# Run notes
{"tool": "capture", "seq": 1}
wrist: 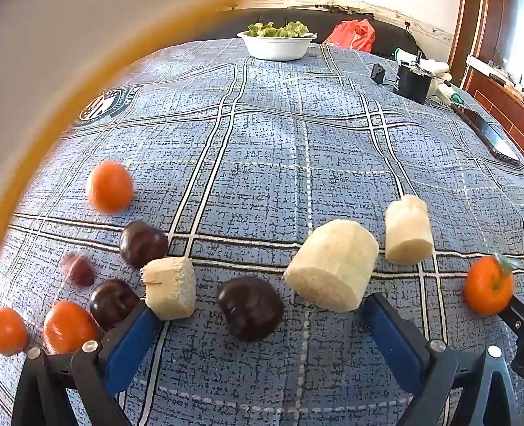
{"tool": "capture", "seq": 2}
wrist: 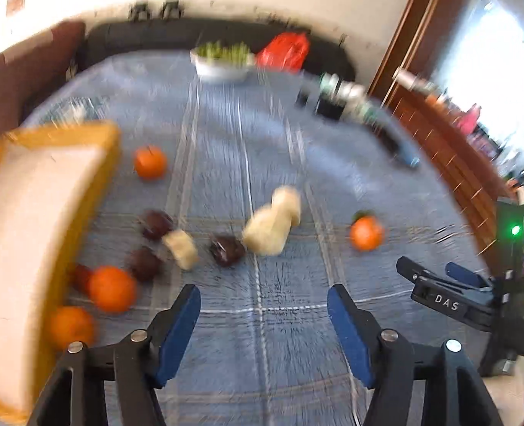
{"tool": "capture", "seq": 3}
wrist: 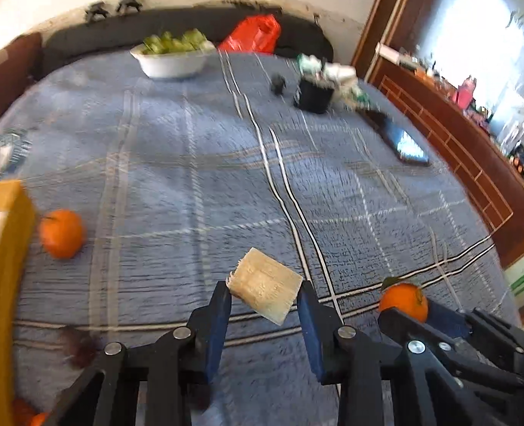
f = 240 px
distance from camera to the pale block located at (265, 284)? About 11.3 centimetres.
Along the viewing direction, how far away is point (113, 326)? Depth: 11.6 centimetres.
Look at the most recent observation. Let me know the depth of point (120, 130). I'd estimate 22.8 centimetres.
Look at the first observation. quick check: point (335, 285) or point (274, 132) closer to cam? Point (335, 285) is nearer.
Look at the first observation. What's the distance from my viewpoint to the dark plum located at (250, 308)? I'd estimate 9.2 centimetres.
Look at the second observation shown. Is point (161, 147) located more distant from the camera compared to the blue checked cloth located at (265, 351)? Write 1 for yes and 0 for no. 1
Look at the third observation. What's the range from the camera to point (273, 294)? 11.0 centimetres, roughly.
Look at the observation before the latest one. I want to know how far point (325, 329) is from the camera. Estimated at 17.6 centimetres.
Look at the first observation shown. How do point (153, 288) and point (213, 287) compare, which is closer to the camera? Point (153, 288) sits closer.
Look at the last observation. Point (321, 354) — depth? The camera is 6.7 centimetres from point (321, 354).
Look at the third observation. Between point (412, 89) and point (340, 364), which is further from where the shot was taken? Point (412, 89) is farther.
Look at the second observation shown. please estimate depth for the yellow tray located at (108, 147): Roughly 20.1 centimetres from the viewpoint.
